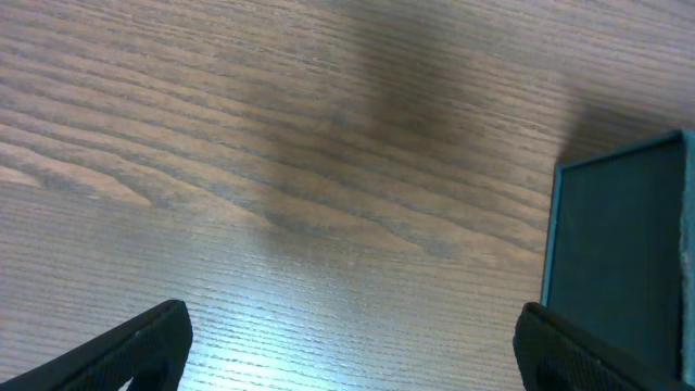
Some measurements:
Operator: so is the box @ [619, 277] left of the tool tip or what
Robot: No
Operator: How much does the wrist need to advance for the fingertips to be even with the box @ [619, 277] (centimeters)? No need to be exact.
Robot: 6
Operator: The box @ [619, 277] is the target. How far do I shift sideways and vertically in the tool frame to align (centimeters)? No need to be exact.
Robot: right by 13 and down by 3
